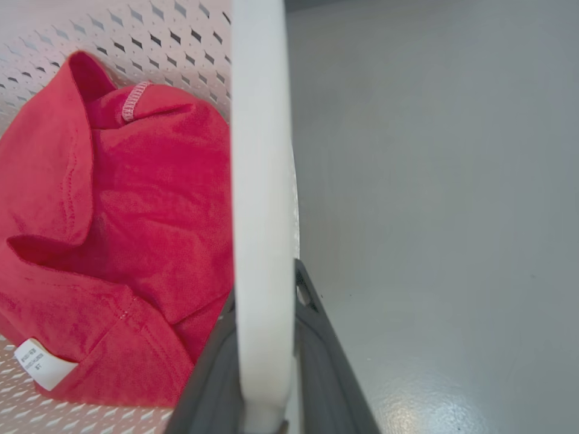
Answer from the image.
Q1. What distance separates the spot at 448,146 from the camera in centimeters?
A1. 22.2 cm.

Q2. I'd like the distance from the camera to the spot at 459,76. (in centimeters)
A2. 23.0 cm.

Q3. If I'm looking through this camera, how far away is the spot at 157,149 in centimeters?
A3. 16.3 cm.

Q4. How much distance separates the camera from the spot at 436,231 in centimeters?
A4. 21.3 cm.

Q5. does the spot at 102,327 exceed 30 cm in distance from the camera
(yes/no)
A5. No.

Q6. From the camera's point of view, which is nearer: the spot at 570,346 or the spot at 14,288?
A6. The spot at 14,288.

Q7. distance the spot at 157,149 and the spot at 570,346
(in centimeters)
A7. 28.0 cm.

